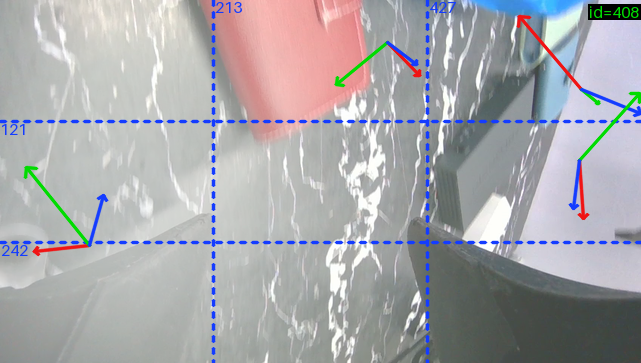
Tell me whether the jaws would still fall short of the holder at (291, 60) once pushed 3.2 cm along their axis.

yes

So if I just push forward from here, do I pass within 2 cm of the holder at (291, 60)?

no

